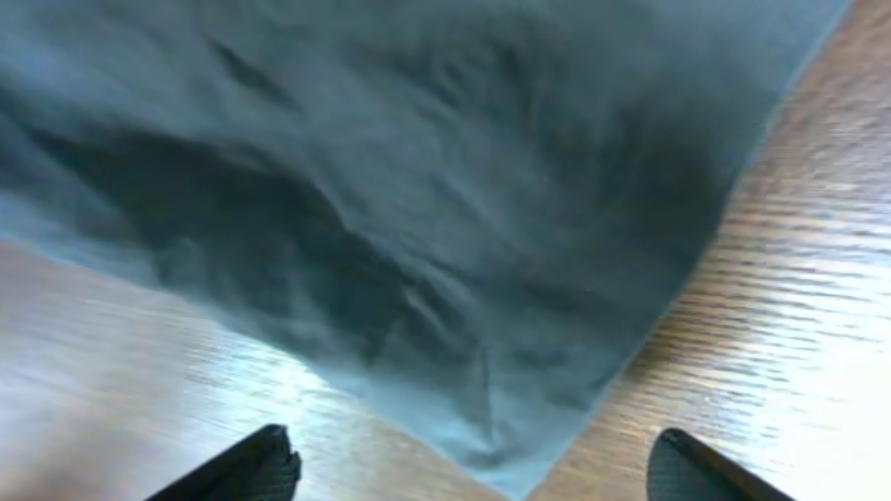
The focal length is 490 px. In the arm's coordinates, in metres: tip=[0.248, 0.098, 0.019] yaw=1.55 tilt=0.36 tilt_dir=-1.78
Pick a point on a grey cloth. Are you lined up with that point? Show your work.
Grey cloth: at (416, 179)
Spot straight below the gripper: (504, 390)
Error right in the image ≈ -0.021 m
Error up in the image ≈ 0.047 m
Image right, in the arm's axes = (cos(yaw), sin(yaw)) = (cos(1.55), sin(1.55)) = (0.021, 1.000)
Image up, in the arm's axes = (-sin(yaw), cos(yaw)) = (-1.000, 0.021)
Move = error right × image right + error up × image up = -0.021 × (0.021, 1.000) + 0.047 × (-1.000, 0.021) = (-0.047, -0.020) m
Goal = tip + move = (0.248, 0.098) + (-0.047, -0.020) = (0.201, 0.078) m
Length of the move = √((-0.047)² + (-0.020)²) = 0.051 m
Lined up (within 0.02 m)? 0.051 ≥ 0.02, so no
